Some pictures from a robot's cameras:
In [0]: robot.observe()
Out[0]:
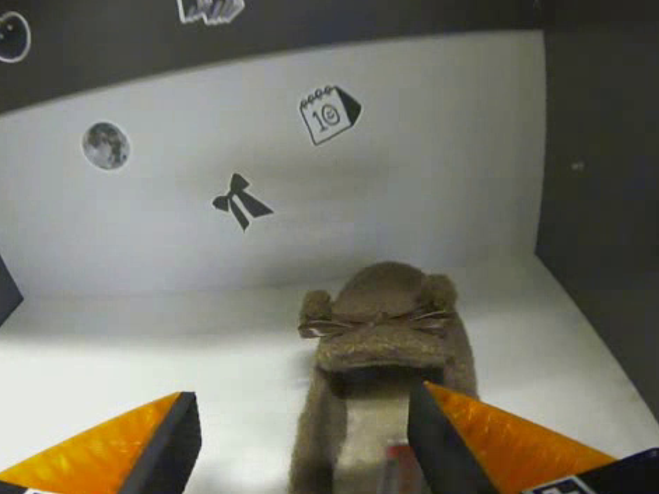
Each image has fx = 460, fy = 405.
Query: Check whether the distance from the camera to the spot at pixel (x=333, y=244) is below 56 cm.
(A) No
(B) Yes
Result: B
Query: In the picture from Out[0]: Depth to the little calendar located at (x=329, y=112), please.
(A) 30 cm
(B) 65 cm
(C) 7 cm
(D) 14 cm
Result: A
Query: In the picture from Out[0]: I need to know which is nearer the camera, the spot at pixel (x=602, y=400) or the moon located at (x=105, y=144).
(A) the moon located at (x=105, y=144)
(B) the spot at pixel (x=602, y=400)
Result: B
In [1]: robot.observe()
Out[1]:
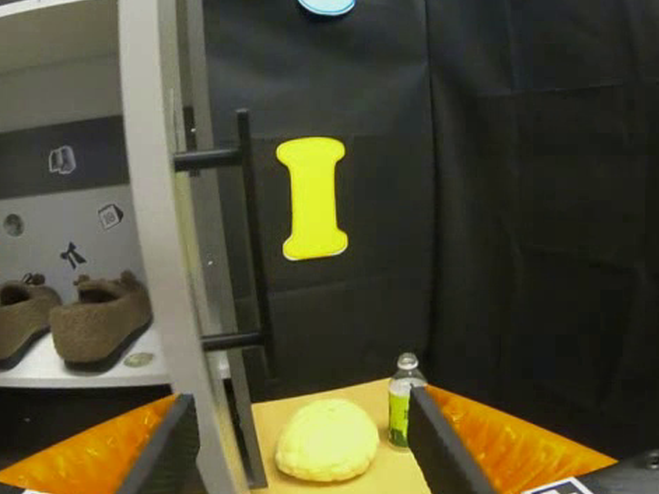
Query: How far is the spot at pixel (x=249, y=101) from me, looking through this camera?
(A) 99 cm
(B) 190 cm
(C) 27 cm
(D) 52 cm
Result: A
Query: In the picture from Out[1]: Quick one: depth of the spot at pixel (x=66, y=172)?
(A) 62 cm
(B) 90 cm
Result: A
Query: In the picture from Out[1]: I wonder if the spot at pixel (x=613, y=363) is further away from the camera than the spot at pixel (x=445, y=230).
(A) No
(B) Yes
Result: A
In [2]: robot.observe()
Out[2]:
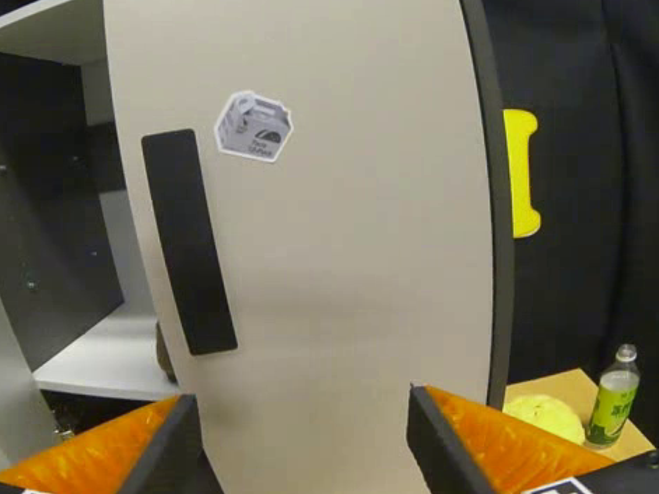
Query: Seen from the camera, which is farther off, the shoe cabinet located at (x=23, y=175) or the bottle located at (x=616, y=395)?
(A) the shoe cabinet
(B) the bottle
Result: B
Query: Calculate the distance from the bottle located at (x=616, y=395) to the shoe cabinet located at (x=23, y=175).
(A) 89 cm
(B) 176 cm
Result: A
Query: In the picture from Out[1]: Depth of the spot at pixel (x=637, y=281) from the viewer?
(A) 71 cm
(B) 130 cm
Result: A
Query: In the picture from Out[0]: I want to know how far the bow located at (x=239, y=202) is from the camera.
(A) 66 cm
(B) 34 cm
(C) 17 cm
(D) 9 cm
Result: B
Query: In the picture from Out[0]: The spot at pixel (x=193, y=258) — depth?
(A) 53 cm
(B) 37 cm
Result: B
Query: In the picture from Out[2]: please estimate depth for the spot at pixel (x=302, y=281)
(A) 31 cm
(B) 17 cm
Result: A
